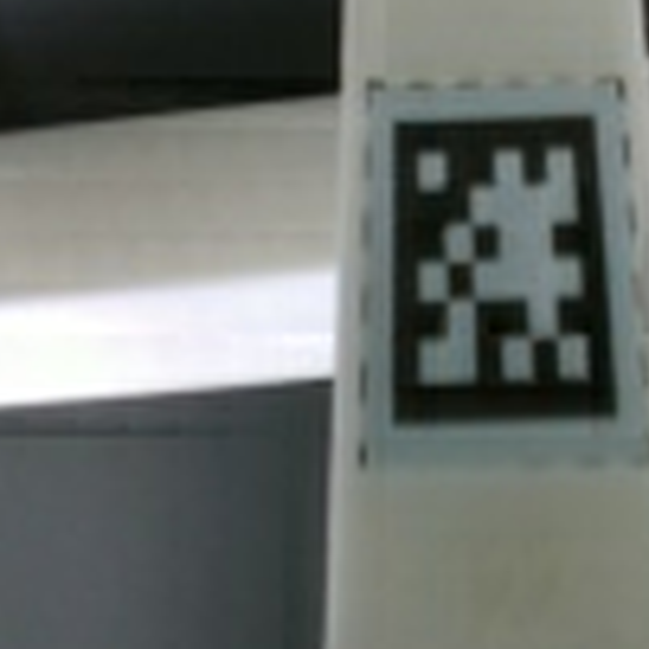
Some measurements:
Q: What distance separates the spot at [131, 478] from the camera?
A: ~30.7 cm.
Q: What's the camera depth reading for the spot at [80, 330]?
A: ~23.0 cm.
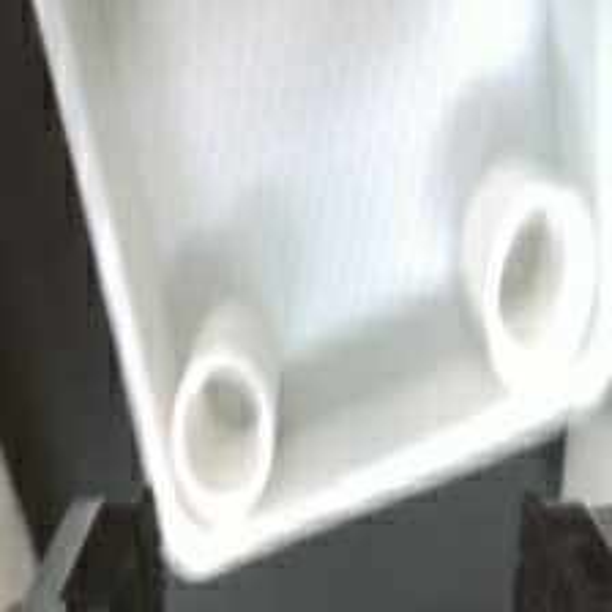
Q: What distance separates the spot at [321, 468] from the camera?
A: ~17.4 cm.
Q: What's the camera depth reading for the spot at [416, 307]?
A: ~17.1 cm.
